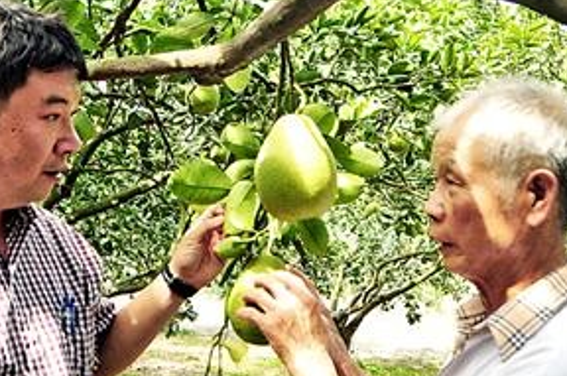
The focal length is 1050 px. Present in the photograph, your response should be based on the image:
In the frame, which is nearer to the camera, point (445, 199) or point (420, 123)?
point (445, 199)

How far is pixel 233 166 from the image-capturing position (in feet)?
6.42

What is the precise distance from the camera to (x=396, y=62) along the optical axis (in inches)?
163

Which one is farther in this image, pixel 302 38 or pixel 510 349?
pixel 302 38

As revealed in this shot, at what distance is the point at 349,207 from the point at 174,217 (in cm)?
233

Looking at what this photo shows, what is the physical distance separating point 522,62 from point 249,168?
21.6ft

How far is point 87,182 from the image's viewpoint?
22.7 feet

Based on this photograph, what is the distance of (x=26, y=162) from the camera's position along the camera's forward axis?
5.92 ft

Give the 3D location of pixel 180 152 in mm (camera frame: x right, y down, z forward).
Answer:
(-523, -180, 5301)

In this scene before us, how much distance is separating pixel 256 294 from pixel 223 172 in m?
0.27

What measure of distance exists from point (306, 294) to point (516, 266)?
34 centimetres

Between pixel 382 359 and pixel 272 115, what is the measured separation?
53.3 feet

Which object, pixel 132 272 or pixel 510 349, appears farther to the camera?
pixel 132 272

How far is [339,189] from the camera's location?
183cm

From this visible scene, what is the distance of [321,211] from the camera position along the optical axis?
176 centimetres

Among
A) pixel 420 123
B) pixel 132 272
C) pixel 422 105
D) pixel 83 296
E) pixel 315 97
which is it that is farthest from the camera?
pixel 132 272

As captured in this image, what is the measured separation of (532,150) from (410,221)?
6311 millimetres

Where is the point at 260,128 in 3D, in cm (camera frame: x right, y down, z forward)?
(-5, -12, 220)

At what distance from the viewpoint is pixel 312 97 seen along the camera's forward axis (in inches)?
98.0

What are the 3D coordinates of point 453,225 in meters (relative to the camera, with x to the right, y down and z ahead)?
(0.27, 0.06, 1.74)

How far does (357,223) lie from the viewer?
39.3 feet

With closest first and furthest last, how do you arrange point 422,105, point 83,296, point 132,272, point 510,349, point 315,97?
point 510,349 < point 83,296 < point 315,97 < point 422,105 < point 132,272

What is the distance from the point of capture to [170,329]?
11767mm
